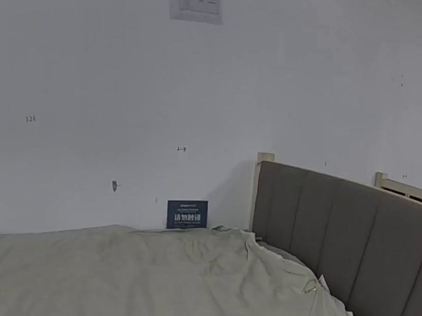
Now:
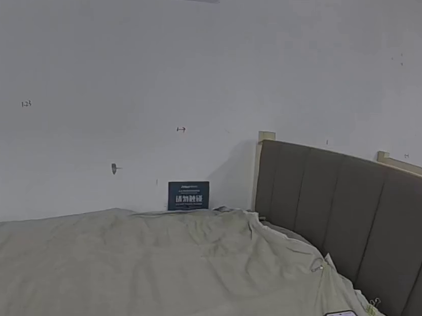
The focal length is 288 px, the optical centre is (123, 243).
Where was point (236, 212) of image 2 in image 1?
[233, 232]
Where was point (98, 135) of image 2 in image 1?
[100, 152]
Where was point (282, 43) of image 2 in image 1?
[284, 65]
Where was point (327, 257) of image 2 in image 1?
[320, 278]
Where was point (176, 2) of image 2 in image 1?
[180, 23]
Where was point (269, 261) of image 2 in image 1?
[264, 281]
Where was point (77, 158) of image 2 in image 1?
[79, 174]
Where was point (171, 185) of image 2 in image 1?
[171, 204]
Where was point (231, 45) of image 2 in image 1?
[233, 66]
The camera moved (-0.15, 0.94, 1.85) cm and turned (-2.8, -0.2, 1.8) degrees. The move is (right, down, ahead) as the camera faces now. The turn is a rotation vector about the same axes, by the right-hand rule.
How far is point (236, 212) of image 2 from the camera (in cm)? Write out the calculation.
Match in image 1: (233, 232)
Lens distortion: too large to triangulate
Depth by eye: about 106.4 cm
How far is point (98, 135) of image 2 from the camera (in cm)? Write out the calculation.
Match in image 1: (100, 152)
Lens distortion: too large to triangulate
Depth by eye: about 107.5 cm
